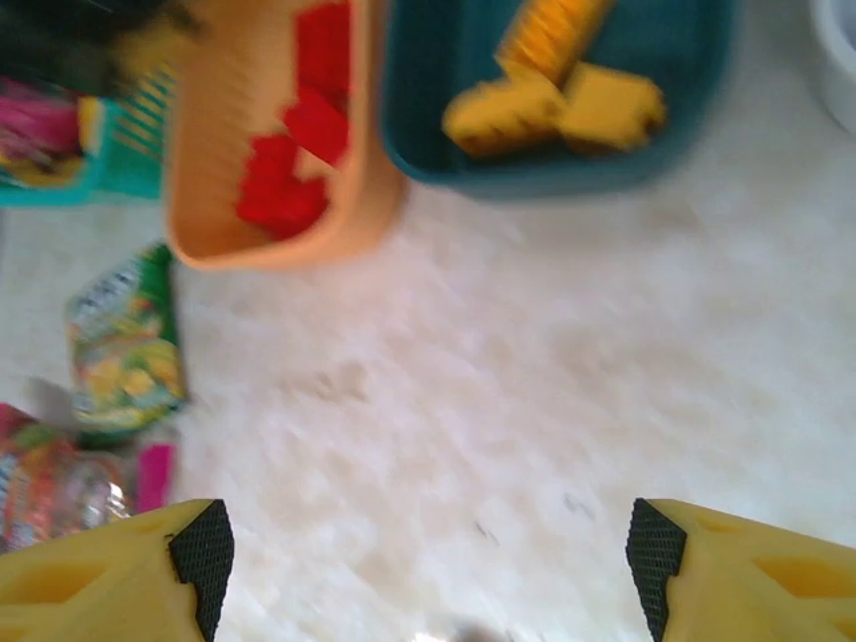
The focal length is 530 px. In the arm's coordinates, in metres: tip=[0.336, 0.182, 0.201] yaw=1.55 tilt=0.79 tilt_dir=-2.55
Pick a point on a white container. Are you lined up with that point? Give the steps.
White container: at (831, 26)
Going straight down, the gripper lands at: (622, 454)
Offset right in the image ≈ 0.090 m
Offset up in the image ≈ 0.155 m
Image right, in the arm's axes = (cos(yaw), sin(yaw)) = (cos(1.55), sin(1.55)) = (0.021, 1.000)
Image up, in the arm's axes = (-sin(yaw), cos(yaw)) = (-1.000, 0.021)
Move = offset right * image right + offset up * image up = 0.090 * (0.021, 1.000) + 0.155 * (-1.000, 0.021) = (-0.153, 0.093) m
Target = tip + move = (0.336, 0.182) + (-0.153, 0.093) = (0.183, 0.275) m
Distance to move = sqrt((-0.153)^2 + 0.093^2) = 0.179 m
Lined up (within 0.02 m)? 0.179 >= 0.02, so no
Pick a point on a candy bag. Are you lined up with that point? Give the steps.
Candy bag: at (123, 333)
Going straight down, the gripper lands at: (622, 454)
Offset right in the image ≈ -0.377 m
Offset up in the image ≈ 0.085 m
Image right, in the arm's axes = (cos(yaw), sin(yaw)) = (cos(1.55), sin(1.55)) = (0.021, 1.000)
Image up, in the arm's axes = (-sin(yaw), cos(yaw)) = (-1.000, 0.021)
Move = offset right * image right + offset up * image up = -0.377 * (0.021, 1.000) + 0.085 * (-1.000, 0.021) = (-0.093, -0.375) m
Target = tip + move = (0.336, 0.182) + (-0.093, -0.375) = (0.243, -0.193) m
Distance to move = sqrt((-0.093)^2 + (-0.375)^2) = 0.386 m
Lined up (within 0.02 m)? 0.386 >= 0.02, so no
